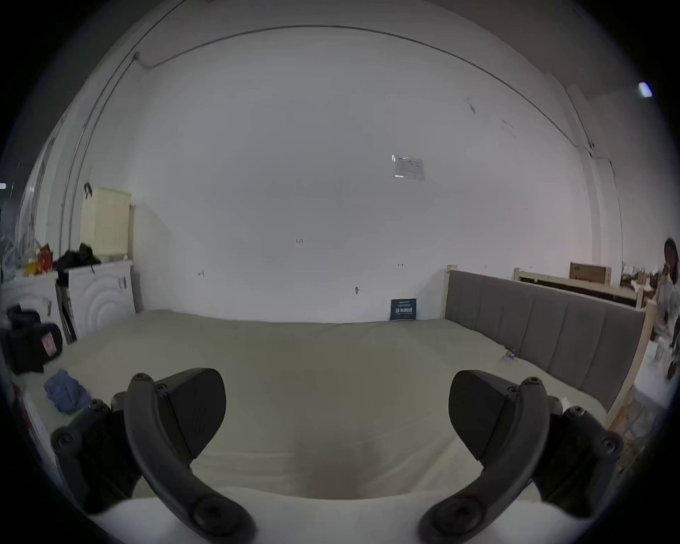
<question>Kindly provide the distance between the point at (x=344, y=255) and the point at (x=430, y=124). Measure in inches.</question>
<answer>46.5 in.</answer>
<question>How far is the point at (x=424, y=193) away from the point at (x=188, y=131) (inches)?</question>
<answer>68.1 in.</answer>
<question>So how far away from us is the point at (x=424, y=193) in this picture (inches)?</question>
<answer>46.3 in.</answer>
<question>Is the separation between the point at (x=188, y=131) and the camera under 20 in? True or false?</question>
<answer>False.</answer>
